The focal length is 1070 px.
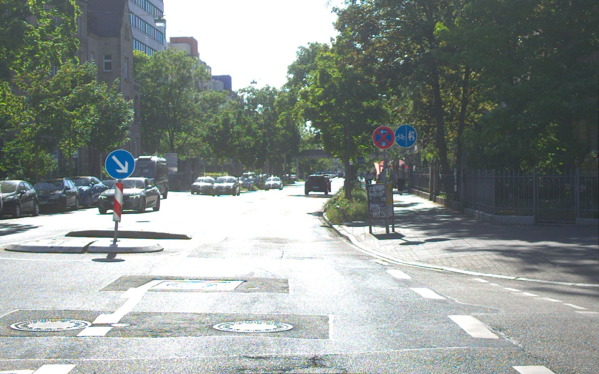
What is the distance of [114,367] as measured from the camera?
333 inches

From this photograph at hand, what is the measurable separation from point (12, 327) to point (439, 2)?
3722 centimetres

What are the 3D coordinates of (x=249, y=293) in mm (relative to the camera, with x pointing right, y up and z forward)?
(-608, -1389, 13596)

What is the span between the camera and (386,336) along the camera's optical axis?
9.93m

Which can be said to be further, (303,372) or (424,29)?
(424,29)

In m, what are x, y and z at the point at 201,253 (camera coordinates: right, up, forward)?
(-1.81, -1.33, 20.18)

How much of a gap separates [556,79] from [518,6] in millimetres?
2269

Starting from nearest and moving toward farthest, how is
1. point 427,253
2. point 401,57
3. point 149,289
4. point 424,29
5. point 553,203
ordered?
1. point 149,289
2. point 427,253
3. point 553,203
4. point 424,29
5. point 401,57

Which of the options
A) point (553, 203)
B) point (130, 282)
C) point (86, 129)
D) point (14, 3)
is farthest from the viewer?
point (86, 129)

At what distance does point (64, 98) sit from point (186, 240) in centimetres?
2748

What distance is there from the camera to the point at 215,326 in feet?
34.9

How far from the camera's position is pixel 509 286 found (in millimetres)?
14897

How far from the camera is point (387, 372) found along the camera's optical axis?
820 centimetres

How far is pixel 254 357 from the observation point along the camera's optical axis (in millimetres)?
8934

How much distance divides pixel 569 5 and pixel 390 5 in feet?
33.4

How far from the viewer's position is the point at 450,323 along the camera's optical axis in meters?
11.0

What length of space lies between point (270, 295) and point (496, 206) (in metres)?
17.4

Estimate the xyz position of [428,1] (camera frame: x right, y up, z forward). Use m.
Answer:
(5.20, 7.14, 42.31)

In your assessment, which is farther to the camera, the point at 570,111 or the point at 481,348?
the point at 570,111

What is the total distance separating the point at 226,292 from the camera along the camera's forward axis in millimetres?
13645

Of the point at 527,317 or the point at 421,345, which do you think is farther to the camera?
the point at 527,317

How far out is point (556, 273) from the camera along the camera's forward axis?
16270 millimetres

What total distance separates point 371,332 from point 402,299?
2.54 metres
